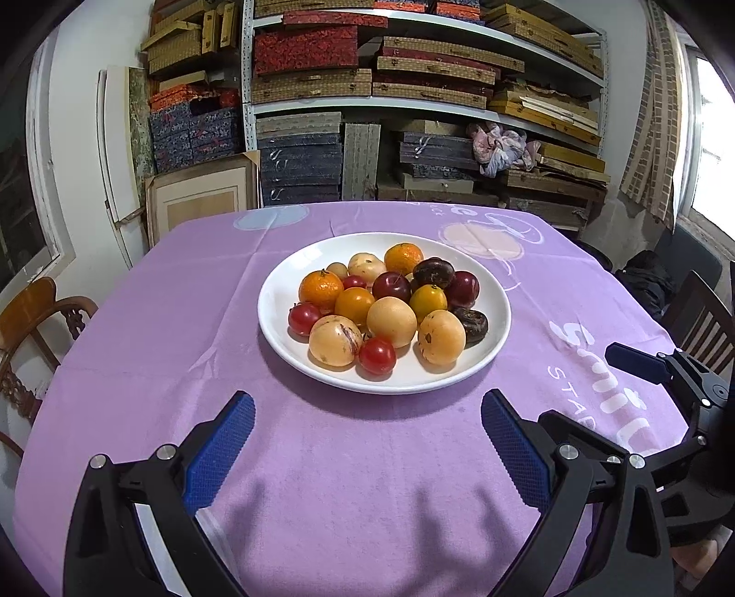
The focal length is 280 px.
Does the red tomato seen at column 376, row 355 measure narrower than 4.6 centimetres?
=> Yes.
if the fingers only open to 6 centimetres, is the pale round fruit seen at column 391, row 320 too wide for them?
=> No.
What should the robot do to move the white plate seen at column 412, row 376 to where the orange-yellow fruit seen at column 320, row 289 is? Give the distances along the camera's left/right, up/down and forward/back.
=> Left by 8.3 centimetres, up by 7.6 centimetres, forward by 3.8 centimetres.
